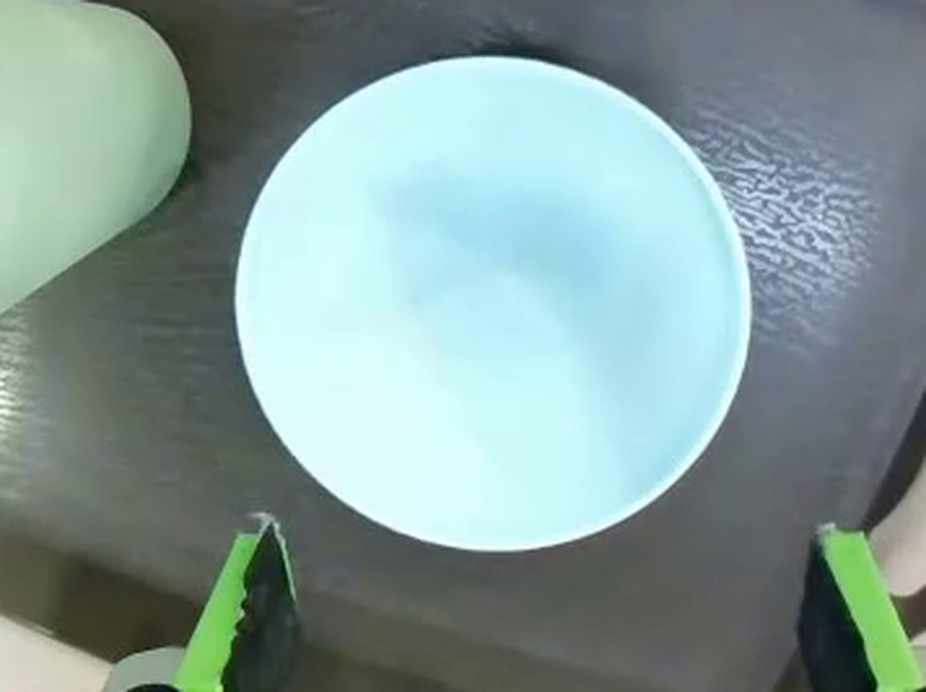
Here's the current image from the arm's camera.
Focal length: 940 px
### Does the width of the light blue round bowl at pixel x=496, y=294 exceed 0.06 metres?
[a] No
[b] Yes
b

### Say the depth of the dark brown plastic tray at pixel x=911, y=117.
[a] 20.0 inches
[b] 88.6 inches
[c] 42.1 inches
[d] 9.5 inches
d

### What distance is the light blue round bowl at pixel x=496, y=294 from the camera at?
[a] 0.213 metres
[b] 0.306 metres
a

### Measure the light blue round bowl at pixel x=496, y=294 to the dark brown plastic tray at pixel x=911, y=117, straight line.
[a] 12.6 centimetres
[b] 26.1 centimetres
a

